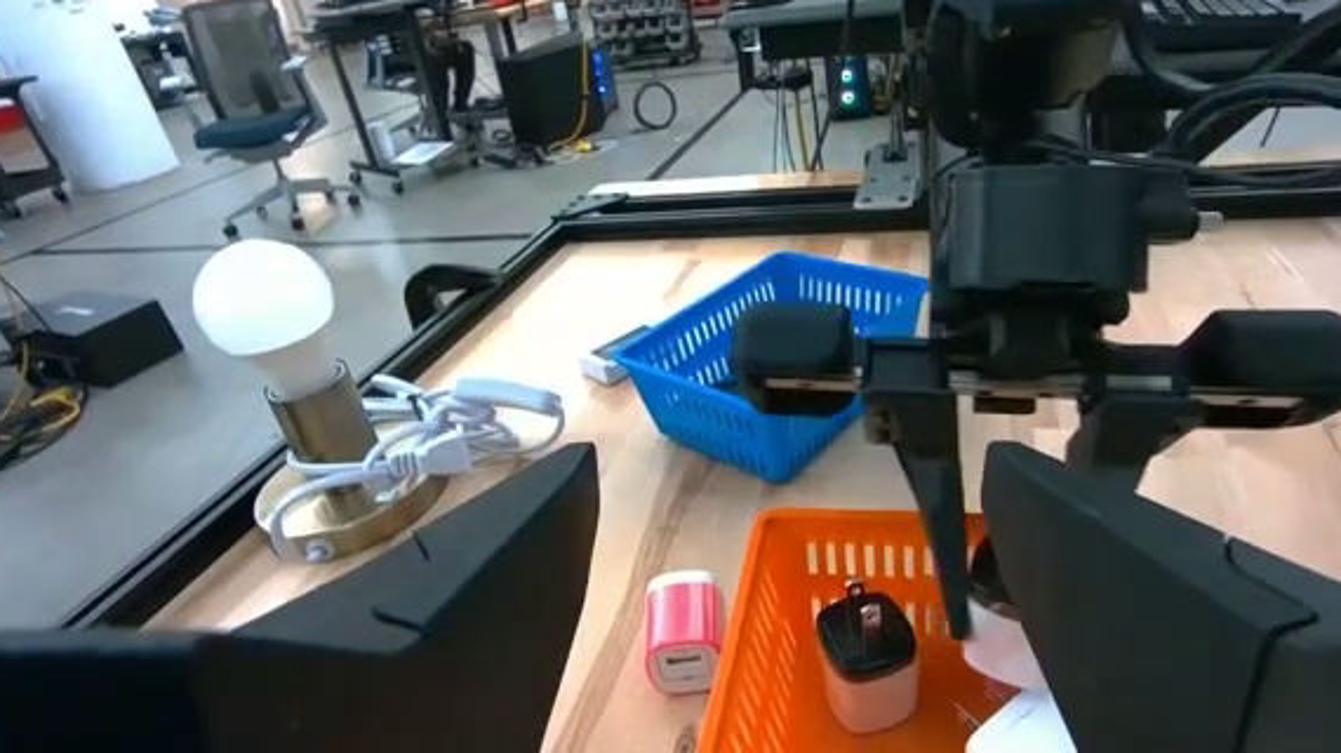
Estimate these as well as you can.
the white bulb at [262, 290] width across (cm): 7.6
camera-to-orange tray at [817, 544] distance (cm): 27.4
